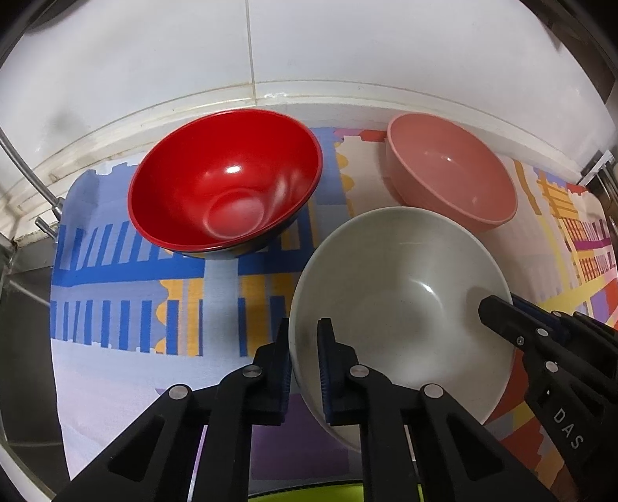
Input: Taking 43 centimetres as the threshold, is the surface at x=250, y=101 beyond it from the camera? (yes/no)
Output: No
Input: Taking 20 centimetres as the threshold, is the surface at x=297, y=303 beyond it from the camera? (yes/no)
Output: No
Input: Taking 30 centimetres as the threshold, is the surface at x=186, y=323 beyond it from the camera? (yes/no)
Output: No
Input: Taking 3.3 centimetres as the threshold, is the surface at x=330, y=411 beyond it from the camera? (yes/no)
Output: Yes
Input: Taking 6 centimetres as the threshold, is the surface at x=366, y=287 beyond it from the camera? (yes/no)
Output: Yes
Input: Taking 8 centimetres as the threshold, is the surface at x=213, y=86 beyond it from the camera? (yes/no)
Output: Yes
